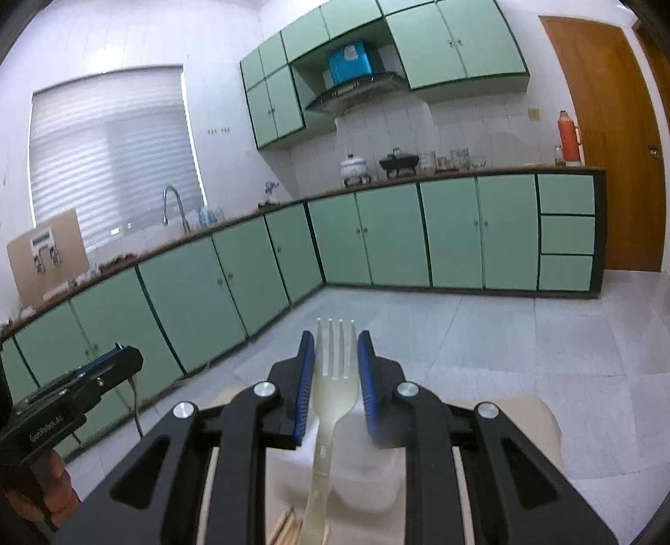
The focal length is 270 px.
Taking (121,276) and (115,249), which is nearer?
(121,276)

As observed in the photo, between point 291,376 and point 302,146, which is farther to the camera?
point 302,146

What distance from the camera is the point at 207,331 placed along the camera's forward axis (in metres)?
1.409

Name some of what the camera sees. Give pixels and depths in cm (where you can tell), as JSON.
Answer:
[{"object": "white container", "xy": [365, 472]}, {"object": "beige table", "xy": [529, 425], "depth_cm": 23.9}, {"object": "pale plastic fork", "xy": [335, 381], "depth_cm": 11.4}]

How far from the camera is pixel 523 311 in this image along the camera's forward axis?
122.3 cm

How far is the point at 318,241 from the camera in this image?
2.146 meters

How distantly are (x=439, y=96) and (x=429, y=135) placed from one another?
0.364m

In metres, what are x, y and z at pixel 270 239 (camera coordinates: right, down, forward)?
(-0.450, -0.229, 1.803)

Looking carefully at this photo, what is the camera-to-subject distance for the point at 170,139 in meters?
1.608

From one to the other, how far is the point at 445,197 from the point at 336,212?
81.3cm

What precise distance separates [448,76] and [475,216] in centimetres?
87.6

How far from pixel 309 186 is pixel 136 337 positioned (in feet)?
6.978

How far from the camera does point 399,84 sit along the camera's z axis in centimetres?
151.4

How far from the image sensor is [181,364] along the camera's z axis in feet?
4.208

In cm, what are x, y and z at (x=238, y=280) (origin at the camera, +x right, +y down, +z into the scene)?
(-59.4, 5.0, 157.2)

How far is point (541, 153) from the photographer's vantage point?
51.36 inches

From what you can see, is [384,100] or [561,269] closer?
[561,269]

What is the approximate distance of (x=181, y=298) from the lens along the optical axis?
1.289 meters
